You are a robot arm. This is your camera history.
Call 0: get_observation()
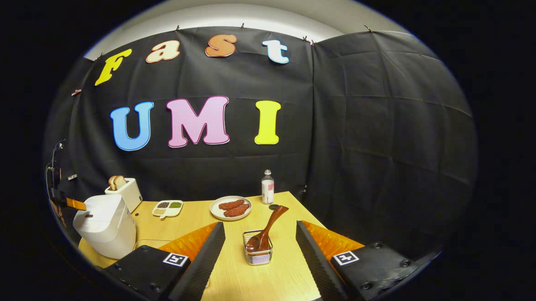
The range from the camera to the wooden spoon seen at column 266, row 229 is 350 millimeters.
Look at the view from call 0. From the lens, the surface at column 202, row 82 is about 729 millimeters away.
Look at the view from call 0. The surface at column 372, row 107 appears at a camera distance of 663 millimeters.
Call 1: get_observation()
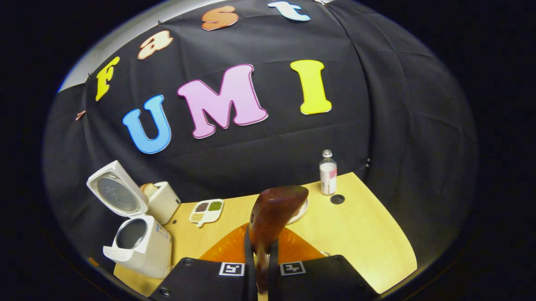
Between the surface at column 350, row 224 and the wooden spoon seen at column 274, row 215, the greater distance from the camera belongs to the surface at column 350, row 224.
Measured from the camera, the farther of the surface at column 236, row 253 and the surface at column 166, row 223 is the surface at column 166, row 223.
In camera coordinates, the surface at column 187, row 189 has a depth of 715 millimeters.
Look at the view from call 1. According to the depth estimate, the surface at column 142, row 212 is 343 millimeters from the camera.
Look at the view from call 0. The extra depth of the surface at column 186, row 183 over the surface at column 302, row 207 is 112 millimeters.
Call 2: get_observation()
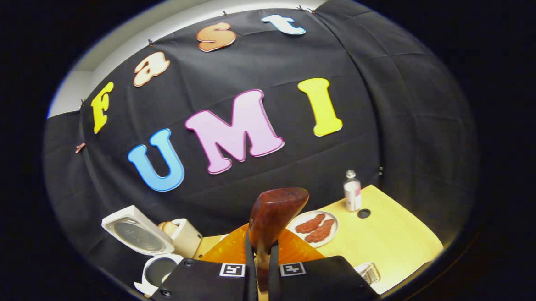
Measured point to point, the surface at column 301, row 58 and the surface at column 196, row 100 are 583 millimeters apart.
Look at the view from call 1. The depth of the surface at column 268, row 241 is 84 millimeters.
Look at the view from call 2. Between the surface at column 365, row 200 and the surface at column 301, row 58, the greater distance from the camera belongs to the surface at column 301, row 58.
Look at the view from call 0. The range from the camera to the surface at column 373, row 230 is 571 millimeters.
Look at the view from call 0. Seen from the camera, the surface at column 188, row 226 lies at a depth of 471 millimeters.
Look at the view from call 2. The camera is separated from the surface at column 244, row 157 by 635 millimeters.
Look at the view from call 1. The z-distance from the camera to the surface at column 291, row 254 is 73 millimeters.
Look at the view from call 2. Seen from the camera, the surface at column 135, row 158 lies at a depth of 542 millimeters.
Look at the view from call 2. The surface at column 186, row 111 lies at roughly 569 millimeters from the camera.
